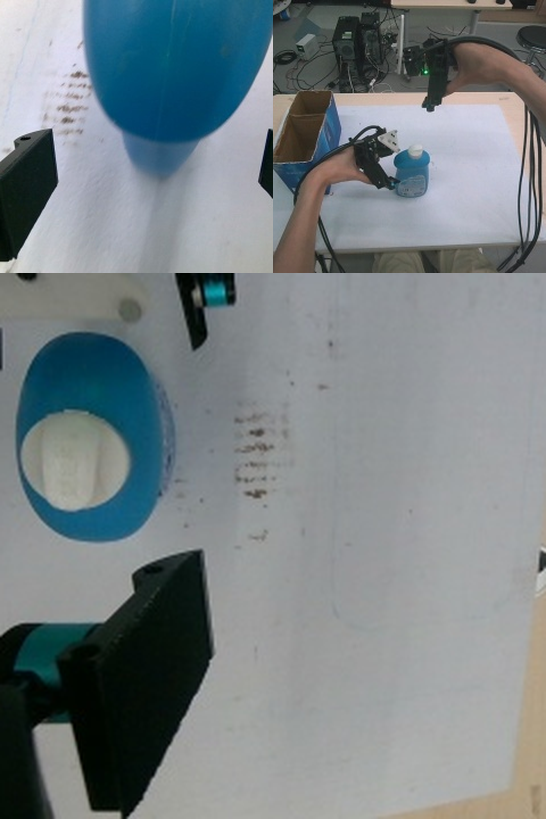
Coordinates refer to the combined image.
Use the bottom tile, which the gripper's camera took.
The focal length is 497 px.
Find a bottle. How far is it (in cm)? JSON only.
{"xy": [97, 453], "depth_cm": 16.5}
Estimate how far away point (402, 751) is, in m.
0.470
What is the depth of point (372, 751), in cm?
45.9
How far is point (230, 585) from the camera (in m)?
0.385
